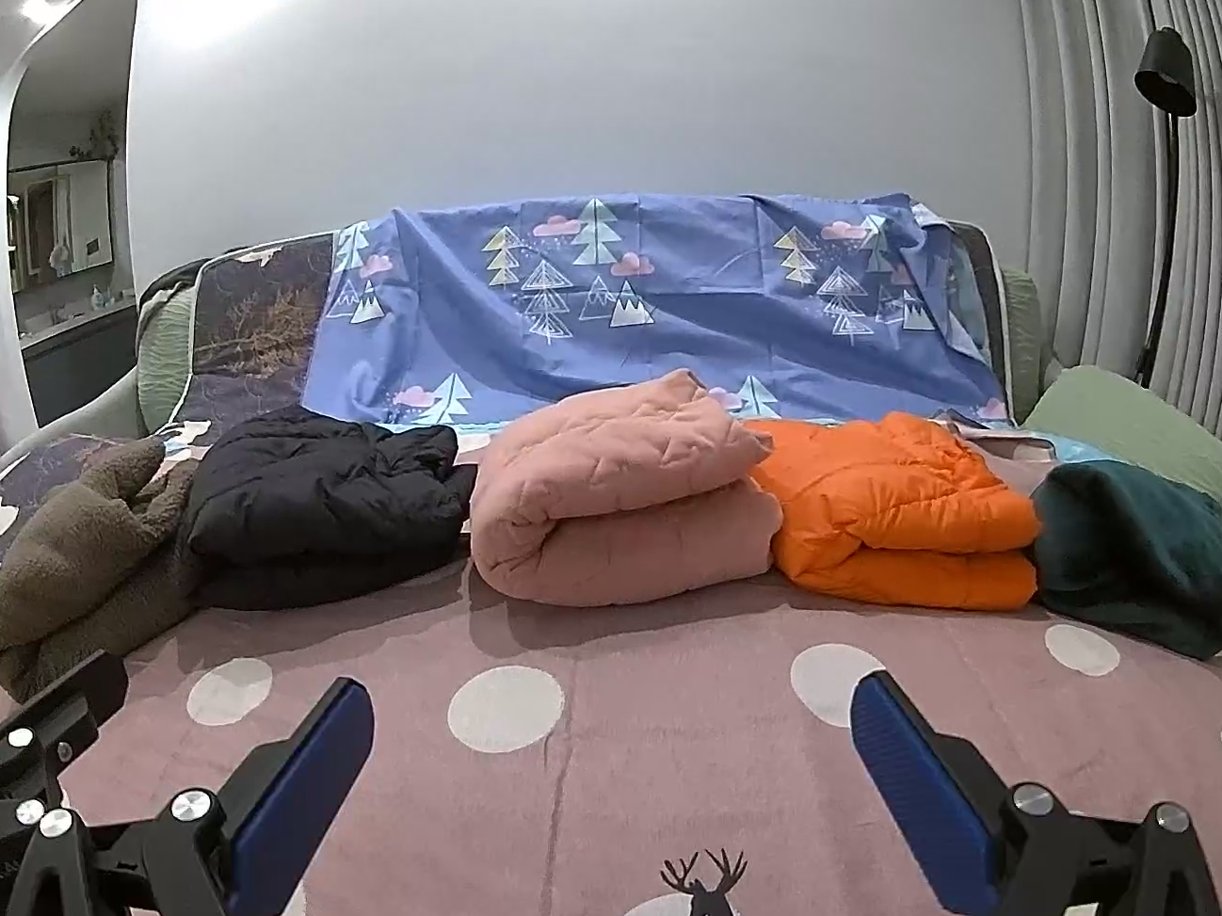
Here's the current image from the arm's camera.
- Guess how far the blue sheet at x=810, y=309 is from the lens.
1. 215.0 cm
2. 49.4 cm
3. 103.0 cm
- 3
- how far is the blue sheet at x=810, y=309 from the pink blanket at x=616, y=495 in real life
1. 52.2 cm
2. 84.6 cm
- 2
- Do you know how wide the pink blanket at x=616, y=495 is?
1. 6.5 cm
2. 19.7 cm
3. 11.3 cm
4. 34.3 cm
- 2
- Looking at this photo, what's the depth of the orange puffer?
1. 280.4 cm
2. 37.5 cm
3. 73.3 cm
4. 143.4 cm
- 2
